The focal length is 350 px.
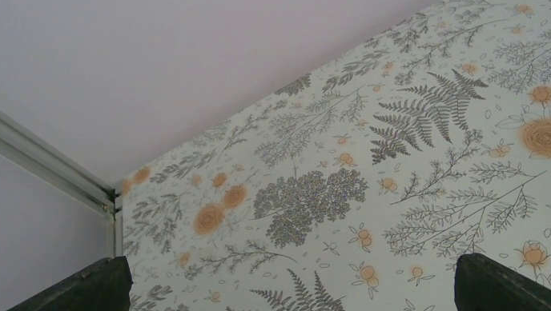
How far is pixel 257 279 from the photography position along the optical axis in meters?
0.349

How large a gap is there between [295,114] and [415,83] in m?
0.156

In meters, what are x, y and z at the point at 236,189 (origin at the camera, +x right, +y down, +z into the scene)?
(-0.047, 0.042, 0.429)

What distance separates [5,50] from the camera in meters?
0.382

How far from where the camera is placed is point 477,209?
1.001 ft

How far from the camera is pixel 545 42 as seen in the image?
0.377m

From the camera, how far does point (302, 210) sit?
1.232 feet

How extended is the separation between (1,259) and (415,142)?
0.444 metres

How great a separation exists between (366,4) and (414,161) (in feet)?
0.814

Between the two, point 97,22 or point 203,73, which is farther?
point 203,73

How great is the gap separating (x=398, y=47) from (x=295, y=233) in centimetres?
28.9

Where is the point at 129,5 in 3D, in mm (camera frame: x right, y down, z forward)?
(-165, -170, 391)

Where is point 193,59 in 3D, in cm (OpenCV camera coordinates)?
(-10.8, -12.7, 45.7)

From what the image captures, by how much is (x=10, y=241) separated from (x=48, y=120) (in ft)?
0.520

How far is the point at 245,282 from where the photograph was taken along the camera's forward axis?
1.156ft

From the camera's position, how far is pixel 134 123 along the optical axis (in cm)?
49.2

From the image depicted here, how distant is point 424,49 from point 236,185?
0.300m

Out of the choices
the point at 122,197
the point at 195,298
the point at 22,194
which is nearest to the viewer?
the point at 195,298

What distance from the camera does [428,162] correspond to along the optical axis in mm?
350

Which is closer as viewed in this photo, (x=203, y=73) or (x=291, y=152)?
(x=291, y=152)

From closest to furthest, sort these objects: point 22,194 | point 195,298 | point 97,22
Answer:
point 195,298, point 97,22, point 22,194

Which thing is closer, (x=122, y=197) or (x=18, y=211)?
(x=18, y=211)

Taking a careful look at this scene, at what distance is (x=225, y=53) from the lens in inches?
18.23
